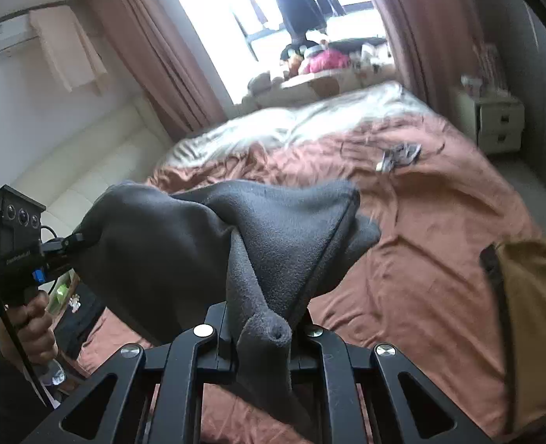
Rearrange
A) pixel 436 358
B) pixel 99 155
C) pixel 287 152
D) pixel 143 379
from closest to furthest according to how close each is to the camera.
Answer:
pixel 143 379
pixel 436 358
pixel 287 152
pixel 99 155

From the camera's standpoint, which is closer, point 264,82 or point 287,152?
point 287,152

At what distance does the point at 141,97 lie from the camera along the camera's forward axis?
163.3 centimetres

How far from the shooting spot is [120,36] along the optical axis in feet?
3.936

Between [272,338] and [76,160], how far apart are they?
64.73 inches

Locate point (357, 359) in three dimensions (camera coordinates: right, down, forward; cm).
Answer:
(3.0, 4.8, 7.4)

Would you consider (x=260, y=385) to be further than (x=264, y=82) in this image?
No

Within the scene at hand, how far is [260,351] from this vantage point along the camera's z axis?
0.073 m

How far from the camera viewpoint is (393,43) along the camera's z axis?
42.60 inches

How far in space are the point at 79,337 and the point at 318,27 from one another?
243.2 cm

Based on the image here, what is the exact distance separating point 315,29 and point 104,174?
196.8 centimetres

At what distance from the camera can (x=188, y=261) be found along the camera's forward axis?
136mm

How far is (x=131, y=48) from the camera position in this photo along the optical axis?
51.04 inches

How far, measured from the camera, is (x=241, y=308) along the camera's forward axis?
8.5cm

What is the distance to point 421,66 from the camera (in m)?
1.135

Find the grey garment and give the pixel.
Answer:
(167, 248)

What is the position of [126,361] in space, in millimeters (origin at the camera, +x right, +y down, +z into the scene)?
(-48, 46, 61)

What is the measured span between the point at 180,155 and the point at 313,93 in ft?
3.121
